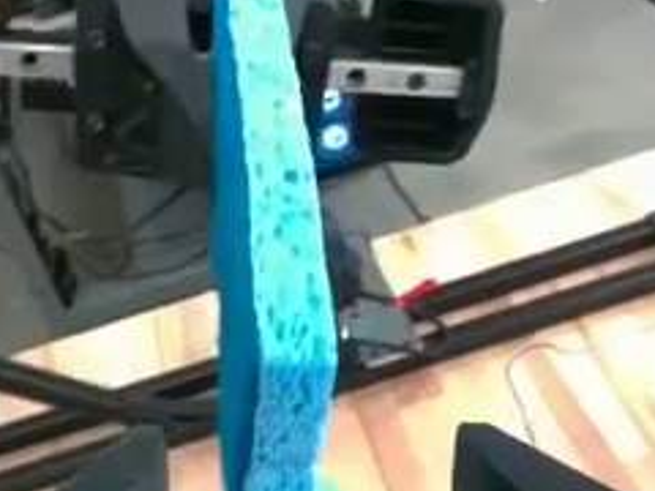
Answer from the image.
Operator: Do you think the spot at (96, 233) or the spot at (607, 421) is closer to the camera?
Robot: The spot at (607, 421)
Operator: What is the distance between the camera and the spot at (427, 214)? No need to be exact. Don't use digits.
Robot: Two thousand three hundred four millimetres
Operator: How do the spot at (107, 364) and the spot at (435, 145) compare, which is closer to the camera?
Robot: The spot at (435, 145)
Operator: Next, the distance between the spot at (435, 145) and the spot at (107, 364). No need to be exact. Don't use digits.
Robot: Five hundred ninety-eight millimetres
